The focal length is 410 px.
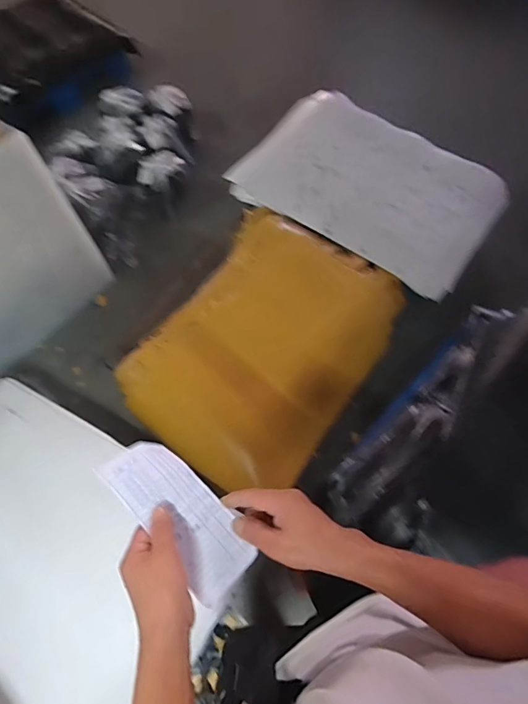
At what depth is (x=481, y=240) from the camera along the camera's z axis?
167.3 cm

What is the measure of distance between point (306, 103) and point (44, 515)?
2085 millimetres

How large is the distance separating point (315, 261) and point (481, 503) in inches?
37.27

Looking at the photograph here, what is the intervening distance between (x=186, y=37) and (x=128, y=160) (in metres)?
0.811

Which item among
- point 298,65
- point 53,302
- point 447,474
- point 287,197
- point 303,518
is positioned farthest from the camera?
point 298,65

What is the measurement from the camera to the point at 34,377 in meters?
1.459

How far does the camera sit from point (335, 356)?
57.34 inches

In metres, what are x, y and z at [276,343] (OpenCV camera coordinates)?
(0.040, -0.030, 1.368)

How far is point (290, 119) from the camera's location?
2.011 metres

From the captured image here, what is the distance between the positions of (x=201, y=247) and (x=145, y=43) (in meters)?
1.377

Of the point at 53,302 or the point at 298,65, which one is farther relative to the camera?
the point at 298,65

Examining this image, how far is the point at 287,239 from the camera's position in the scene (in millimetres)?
1633

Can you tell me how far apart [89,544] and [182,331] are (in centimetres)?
69.6

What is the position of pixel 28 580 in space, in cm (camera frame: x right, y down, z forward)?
(-64.7, 62.6, 112.3)

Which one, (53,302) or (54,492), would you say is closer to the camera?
(54,492)

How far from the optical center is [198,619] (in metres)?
1.271

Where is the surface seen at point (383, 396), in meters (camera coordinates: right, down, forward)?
(0.452, 0.167, 1.547)

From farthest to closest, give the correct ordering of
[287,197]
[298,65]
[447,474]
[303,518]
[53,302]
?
1. [298,65]
2. [287,197]
3. [53,302]
4. [447,474]
5. [303,518]

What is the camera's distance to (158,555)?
440 millimetres

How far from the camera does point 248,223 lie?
1741 millimetres

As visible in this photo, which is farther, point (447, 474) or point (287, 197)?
point (287, 197)

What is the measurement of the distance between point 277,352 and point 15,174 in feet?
3.042

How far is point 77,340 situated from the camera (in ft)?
5.622
